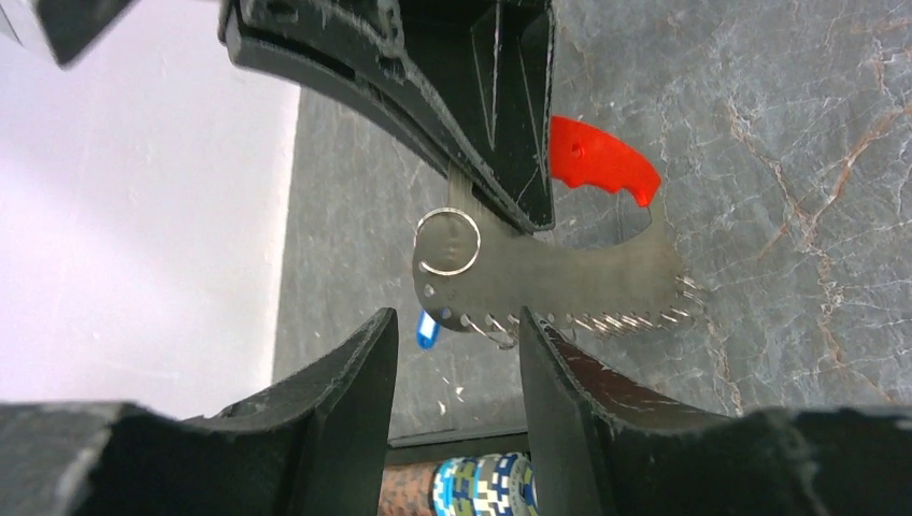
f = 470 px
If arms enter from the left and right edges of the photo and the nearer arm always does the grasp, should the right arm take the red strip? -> yes
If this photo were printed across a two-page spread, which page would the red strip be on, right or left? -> right
